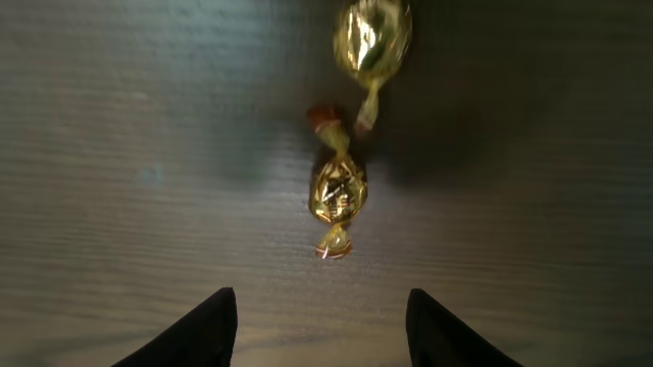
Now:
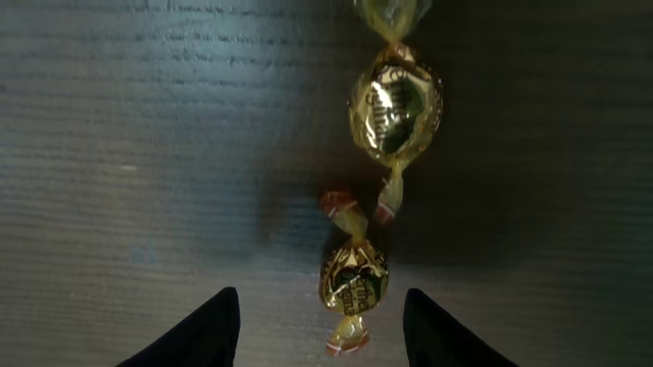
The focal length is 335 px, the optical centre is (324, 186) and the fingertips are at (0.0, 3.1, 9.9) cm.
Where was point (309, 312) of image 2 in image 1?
[300, 230]
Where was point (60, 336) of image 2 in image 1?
[82, 258]
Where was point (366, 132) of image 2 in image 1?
[347, 54]
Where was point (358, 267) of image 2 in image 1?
[341, 177]
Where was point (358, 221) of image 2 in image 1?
[341, 138]
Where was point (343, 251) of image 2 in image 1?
[329, 165]
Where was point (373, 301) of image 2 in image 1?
[354, 208]
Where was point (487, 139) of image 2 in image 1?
[451, 66]
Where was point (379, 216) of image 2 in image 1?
[358, 130]
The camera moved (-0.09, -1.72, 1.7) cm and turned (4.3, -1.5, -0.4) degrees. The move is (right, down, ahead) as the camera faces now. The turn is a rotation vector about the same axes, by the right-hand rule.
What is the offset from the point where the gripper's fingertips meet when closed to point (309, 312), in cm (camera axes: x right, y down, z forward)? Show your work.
Same point in image 1: (300, 230)
Lens distortion: small
Corrected for the turn = (300, 230) rotated by (-4.3, 1.5, 0.4) degrees = (308, 256)
Parallax in y = 256 - 312 = -56 px
Pixels from centre = 256 - 186 = 70 px
Depth = (focal length * move down - pixels from centre * move ahead) / parallax = (335 * (-1.72) - 70 * 1.7) / (-56) = (-576.2 - 119) / (-56) = -695.2 / (-56) = 12.4 cm
Right of the camera = (x - centre x) * depth / focal length = (309 - 324) * 12.4 / 335 = -0.6 cm
Down from the camera = (y - centre y) * depth / focal length = (312 - 186) * 12.4 / 335 = 4.7 cm
Offset = (right, down, depth) - fingertips = (-0.6, 4.7, 12.4) - (0.0, 3.1, 9.9) = (-0.6, 1.6, 2.5) cm
Between the fingers? no
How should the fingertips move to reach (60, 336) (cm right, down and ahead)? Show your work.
Same point in image 1: (82, 258)
Lens distortion: small
Corrected for the turn = (82, 258) rotated by (-4.3, 1.5, 0.4) degrees = (90, 282)
Parallax in y = 282 - 336 = -54 px
Pixels from centre = 282 - 186 = 96 px
Depth = (focal length * move down - pixels from centre * move ahead) / parallax = (335 * (-1.72) - 96 * 1.7) / (-54) = (-576.2 - 163.2) / (-54) = -739.4 / (-54) = 13.7 cm
Right of the camera = (x - centre x) * depth / focal length = (60 - 324) * 13.7 / 335 = -10.8 cm
Down from the camera = (y - centre y) * depth / focal length = (336 - 186) * 13.7 / 335 = 6.1 cm
Offset = (right, down, depth) - fingertips = (-10.8, 6.1, 13.7) - (0.0, 3.1, 9.9) = (-10.8, 3.0, 3.8) cm
Between the fingers? no
